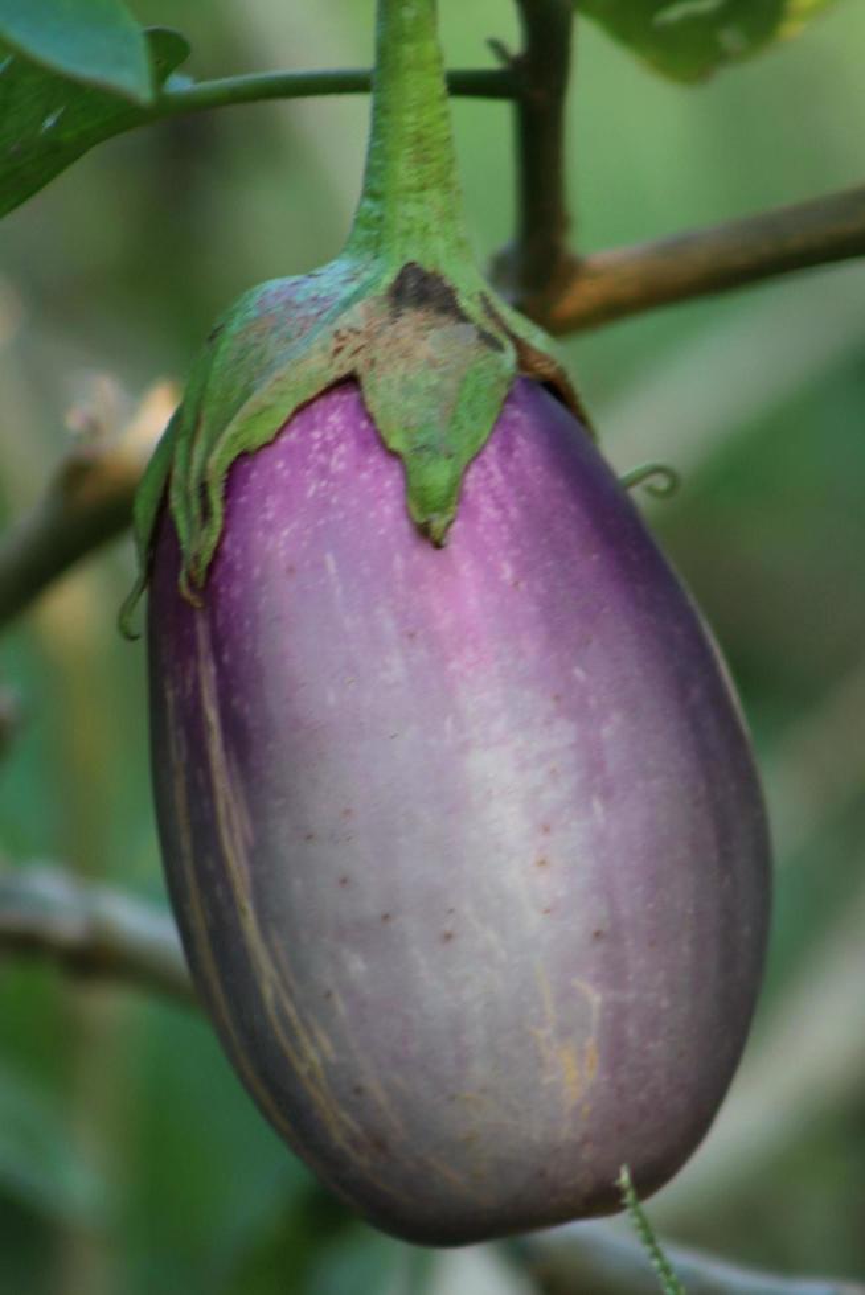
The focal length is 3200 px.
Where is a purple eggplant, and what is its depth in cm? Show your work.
Pixel: (459, 821)
Edge pixels: (353, 385), (545, 1224)
Apparent size = sqrt((545 - 353)^2 + (1224 - 385)^2) = 861 px
True size ≈ 12.0 cm
Depth = focal length * true size / apparent size = 3200 * 12.0 / 861 = 44.6 cm
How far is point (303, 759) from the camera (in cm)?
44.2
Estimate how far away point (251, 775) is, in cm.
44.7
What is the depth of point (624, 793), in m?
0.44
